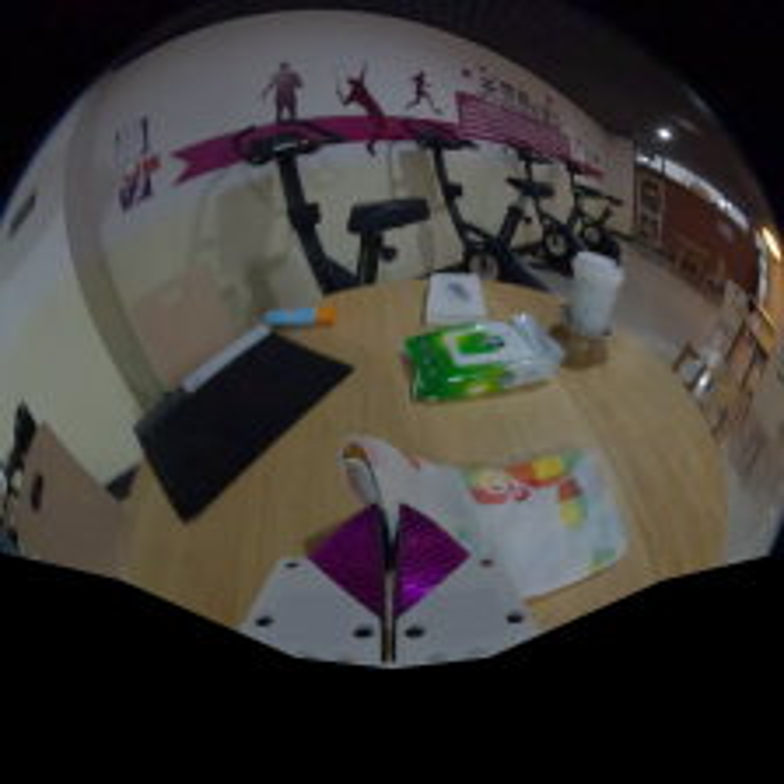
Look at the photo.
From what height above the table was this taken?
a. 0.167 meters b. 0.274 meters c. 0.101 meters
b. 0.274 meters
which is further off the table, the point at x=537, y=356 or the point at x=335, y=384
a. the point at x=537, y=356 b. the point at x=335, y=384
a. the point at x=537, y=356
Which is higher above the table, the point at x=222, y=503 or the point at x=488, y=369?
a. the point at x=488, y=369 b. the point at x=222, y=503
a. the point at x=488, y=369
